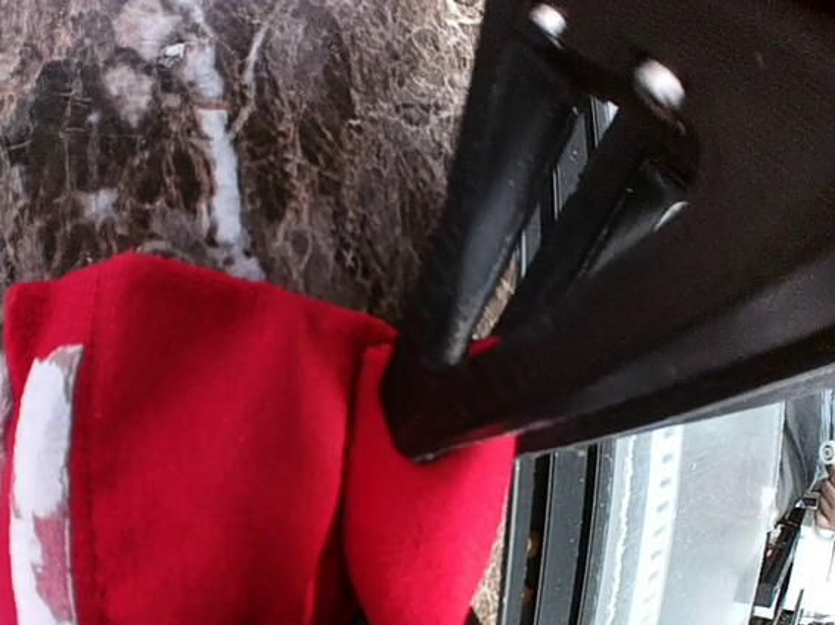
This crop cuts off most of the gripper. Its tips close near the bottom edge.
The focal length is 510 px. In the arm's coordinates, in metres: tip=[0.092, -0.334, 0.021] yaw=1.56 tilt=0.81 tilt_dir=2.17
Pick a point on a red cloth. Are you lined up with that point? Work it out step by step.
Red cloth: at (247, 501)
Spot straight below the gripper: (379, 602)
Offset right in the image ≈ -0.033 m
Offset up in the image ≈ 0.033 m
Image right, in the arm's axes = (cos(yaw), sin(yaw)) = (cos(1.56), sin(1.56)) = (0.011, 1.000)
Image up, in the arm's axes = (-sin(yaw), cos(yaw)) = (-1.000, 0.011)
Move = offset right × image right + offset up × image up = -0.033 × (0.011, 1.000) + 0.033 × (-1.000, 0.011) = (-0.033, -0.033) m
Target = tip + move = (0.092, -0.334) + (-0.033, -0.033) = (0.059, -0.367) m
Length of the move = √((-0.033)² + (-0.033)²) = 0.047 m
Lined up (within 0.02 m)? 0.047 ≥ 0.02, so no
